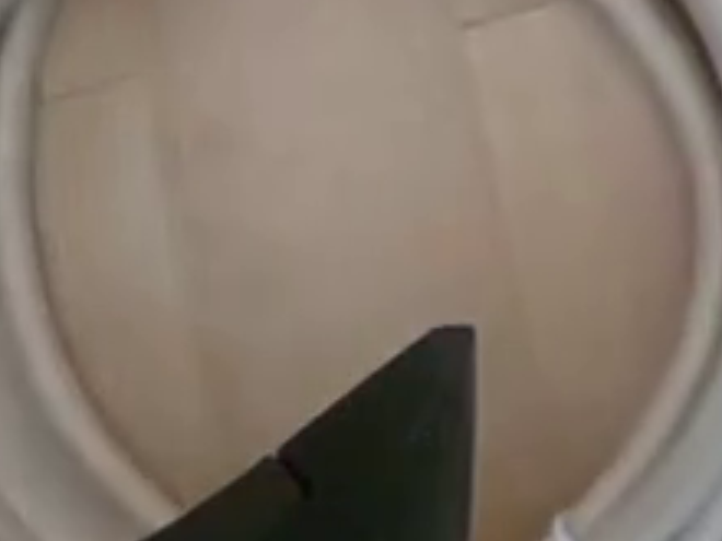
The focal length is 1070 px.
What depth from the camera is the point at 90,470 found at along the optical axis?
15.6 cm

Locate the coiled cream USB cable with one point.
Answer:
(319, 159)

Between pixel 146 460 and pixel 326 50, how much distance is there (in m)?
0.064

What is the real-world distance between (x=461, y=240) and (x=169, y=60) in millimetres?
48

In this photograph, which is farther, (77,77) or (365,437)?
(77,77)

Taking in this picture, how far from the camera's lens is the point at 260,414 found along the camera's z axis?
0.498 feet

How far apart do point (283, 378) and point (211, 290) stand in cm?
1.6

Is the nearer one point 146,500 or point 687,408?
point 687,408

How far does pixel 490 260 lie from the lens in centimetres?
14.0

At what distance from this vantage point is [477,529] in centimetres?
14.4

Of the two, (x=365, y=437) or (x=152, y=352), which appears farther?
(x=152, y=352)

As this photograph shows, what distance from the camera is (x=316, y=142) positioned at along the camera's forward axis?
145 millimetres

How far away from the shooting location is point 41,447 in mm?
155

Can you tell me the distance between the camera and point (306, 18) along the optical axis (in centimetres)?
14.4

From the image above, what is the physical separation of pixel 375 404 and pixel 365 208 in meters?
0.062

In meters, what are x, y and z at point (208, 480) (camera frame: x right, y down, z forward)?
(-0.021, 0.029, 0.155)

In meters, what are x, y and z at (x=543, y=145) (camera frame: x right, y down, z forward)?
(0.024, -0.016, 0.136)

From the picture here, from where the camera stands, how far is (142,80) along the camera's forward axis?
0.152m
